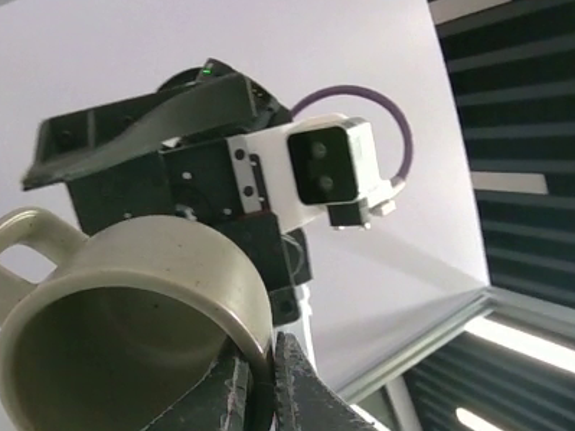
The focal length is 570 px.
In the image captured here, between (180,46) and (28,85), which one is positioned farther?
(180,46)

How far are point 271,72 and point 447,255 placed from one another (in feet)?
1.369

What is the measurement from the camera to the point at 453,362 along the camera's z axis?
11.177 ft

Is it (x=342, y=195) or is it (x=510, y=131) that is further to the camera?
(x=510, y=131)

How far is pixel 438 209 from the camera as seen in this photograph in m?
0.908

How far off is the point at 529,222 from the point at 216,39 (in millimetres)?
2059

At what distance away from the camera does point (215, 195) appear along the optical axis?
314 millimetres

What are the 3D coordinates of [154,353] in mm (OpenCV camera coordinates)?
(-41, 42, 169)

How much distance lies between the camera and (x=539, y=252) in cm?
245.3

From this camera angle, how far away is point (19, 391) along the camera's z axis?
13.2 centimetres

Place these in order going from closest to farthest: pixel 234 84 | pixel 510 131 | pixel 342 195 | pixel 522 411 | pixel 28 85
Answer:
pixel 234 84 < pixel 342 195 < pixel 28 85 < pixel 510 131 < pixel 522 411

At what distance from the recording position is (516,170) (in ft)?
7.882

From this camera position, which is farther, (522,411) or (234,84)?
(522,411)

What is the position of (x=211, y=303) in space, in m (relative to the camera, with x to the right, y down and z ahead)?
(-0.016, 0.019, 0.118)

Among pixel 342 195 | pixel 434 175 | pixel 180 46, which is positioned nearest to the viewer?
pixel 342 195

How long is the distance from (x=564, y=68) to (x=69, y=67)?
1.835m

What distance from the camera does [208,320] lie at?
165 mm

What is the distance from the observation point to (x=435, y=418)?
12.732ft

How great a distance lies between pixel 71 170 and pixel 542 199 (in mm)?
2384

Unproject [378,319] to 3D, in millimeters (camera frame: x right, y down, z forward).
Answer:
(144, 166, 895)

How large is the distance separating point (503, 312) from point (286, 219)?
740 millimetres

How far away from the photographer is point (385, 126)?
0.836 metres

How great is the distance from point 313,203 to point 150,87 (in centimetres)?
44.4
